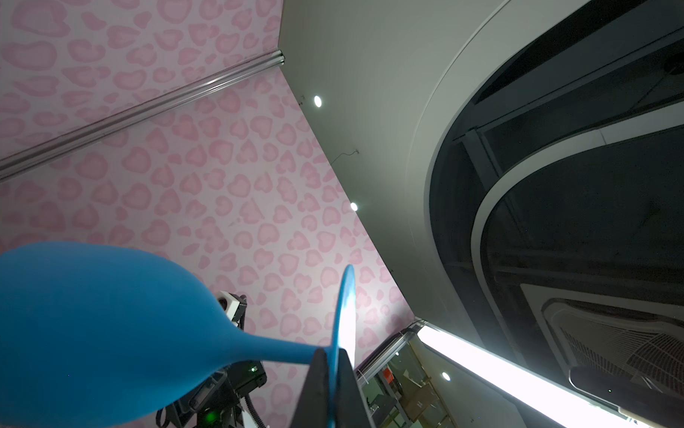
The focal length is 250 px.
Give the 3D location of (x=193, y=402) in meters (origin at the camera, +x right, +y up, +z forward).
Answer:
(-0.175, -0.207, 0.283)

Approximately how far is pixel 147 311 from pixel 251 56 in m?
0.878

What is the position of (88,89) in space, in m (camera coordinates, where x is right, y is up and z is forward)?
(-0.580, 0.266, 0.546)

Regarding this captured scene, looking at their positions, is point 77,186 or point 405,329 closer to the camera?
point 77,186

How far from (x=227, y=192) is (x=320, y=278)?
0.405 m

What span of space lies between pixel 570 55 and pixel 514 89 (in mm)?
312

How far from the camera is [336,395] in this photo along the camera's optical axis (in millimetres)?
75

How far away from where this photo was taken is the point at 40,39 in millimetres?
413

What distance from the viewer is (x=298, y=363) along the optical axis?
0.097 m

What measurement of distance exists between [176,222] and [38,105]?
0.358 m

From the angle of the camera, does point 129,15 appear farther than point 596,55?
No

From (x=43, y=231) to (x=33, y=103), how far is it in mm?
303

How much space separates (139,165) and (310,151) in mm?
507

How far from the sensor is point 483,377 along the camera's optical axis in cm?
61.8

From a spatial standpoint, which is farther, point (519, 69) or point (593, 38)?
point (519, 69)

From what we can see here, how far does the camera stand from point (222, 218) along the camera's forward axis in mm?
761

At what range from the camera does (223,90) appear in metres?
0.782

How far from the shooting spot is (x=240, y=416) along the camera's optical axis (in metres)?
0.421

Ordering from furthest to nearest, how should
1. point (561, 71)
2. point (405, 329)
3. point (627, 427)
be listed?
point (561, 71), point (405, 329), point (627, 427)

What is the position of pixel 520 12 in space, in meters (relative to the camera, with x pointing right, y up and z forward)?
(0.728, 0.771, 1.079)

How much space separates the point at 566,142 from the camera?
1.319 m

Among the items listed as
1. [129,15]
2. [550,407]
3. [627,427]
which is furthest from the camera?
[550,407]

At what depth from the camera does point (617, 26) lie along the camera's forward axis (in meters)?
1.188
